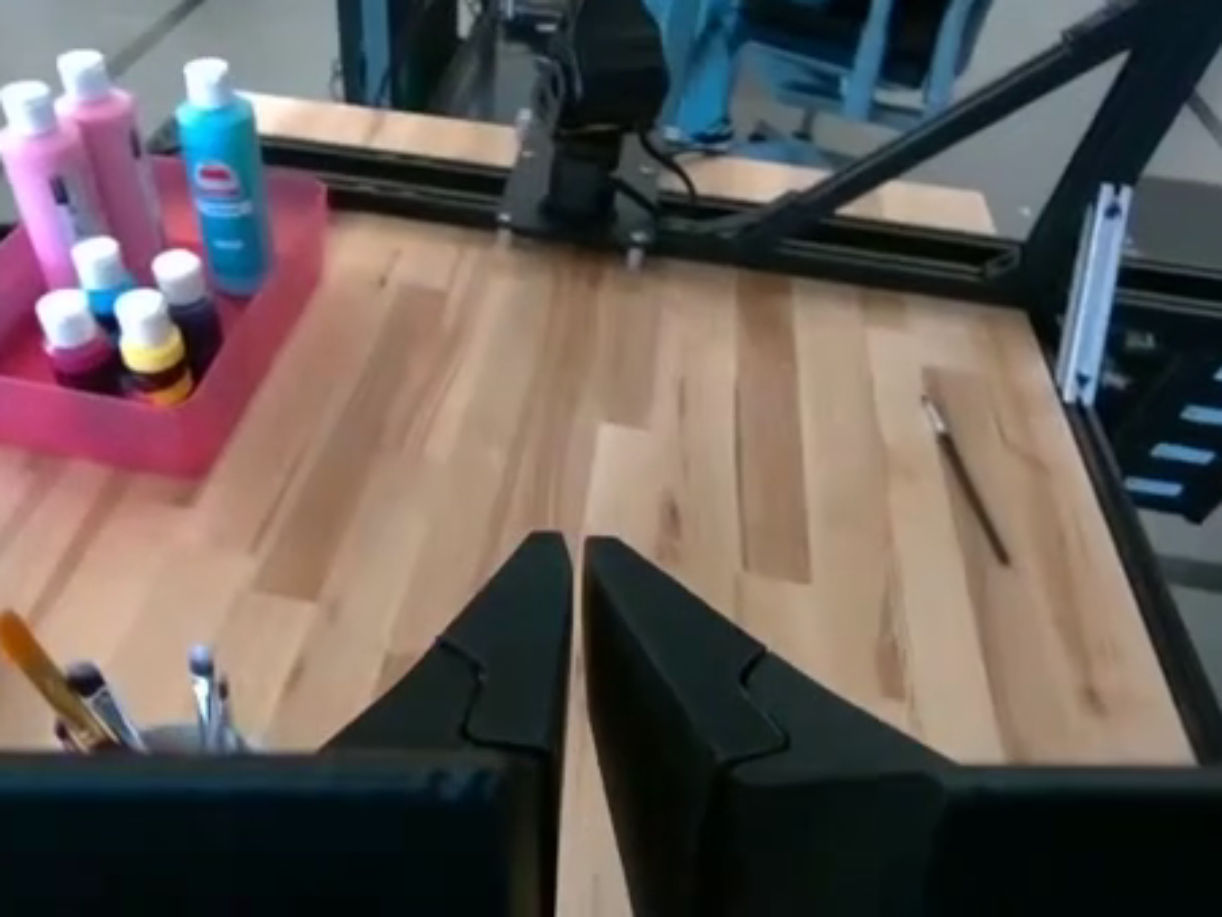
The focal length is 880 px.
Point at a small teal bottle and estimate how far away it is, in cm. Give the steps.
Position in the image: (214, 114)
Edge pixels: (191, 184), (260, 170)
Span in the image = sqrt((260 - 191)**2 + (184 - 170)**2) = 70 px
Physical span ~ 4.6 cm
Distance = focal length * physical span / span in the image = 880 * 4.6 / 70 = 57.8 cm
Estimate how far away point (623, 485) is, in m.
0.541
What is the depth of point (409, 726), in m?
0.062
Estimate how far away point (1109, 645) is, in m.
0.476
